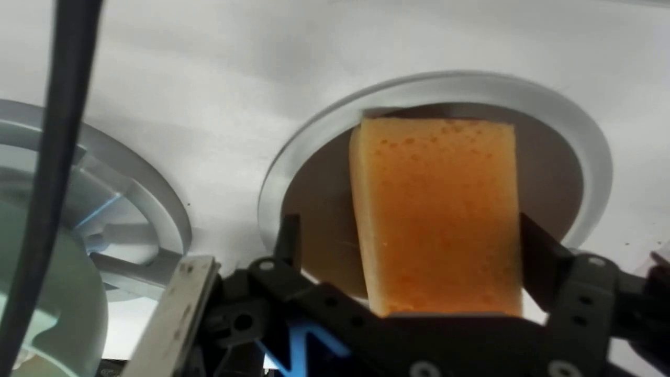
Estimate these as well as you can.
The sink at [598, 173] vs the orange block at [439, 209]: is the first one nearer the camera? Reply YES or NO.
NO.
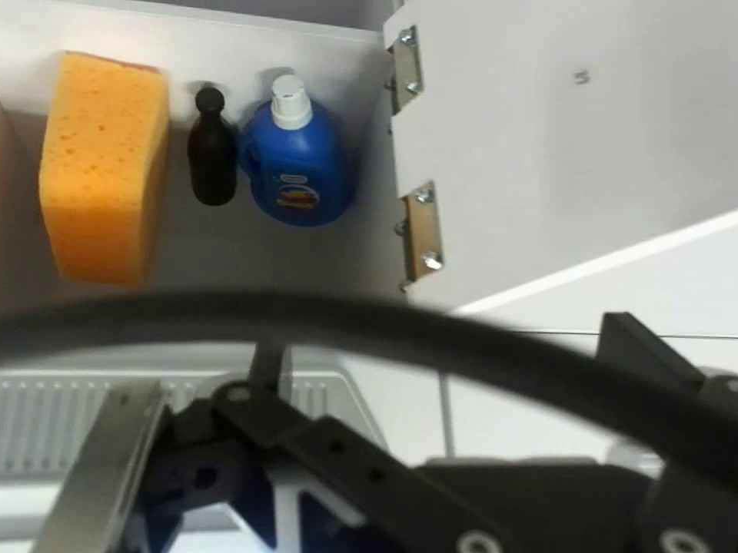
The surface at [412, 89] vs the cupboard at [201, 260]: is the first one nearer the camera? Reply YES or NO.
YES.
